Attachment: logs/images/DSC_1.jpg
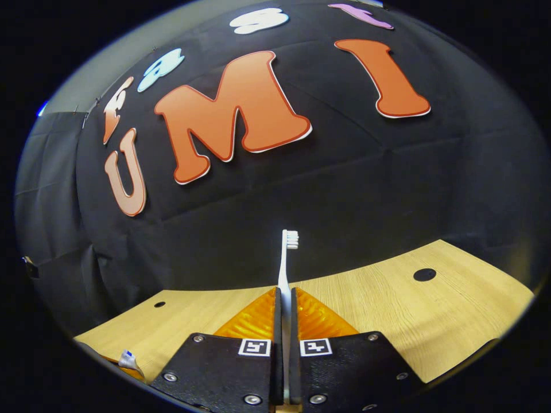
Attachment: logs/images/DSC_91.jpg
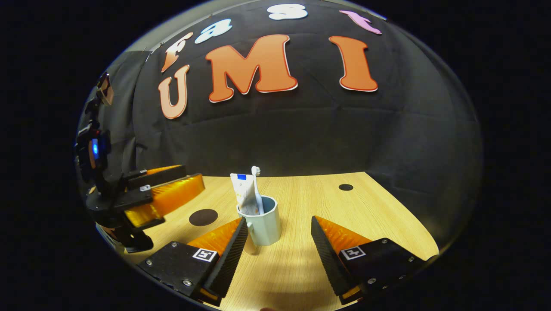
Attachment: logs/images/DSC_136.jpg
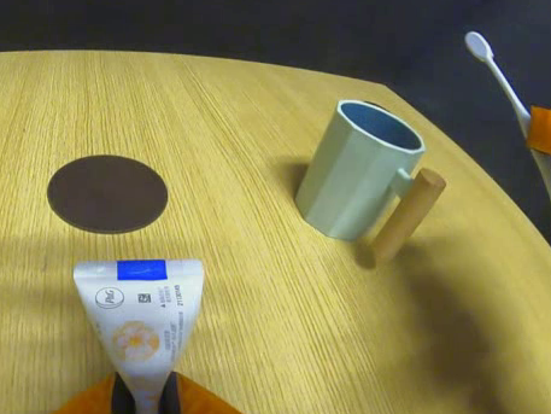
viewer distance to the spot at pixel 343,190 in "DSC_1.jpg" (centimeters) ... 36.8
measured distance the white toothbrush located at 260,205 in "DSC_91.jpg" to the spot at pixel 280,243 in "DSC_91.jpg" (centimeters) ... 9.9
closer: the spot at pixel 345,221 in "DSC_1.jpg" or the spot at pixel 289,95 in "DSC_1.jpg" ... spot at pixel 289,95 in "DSC_1.jpg"
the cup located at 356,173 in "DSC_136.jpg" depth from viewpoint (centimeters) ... 28.5
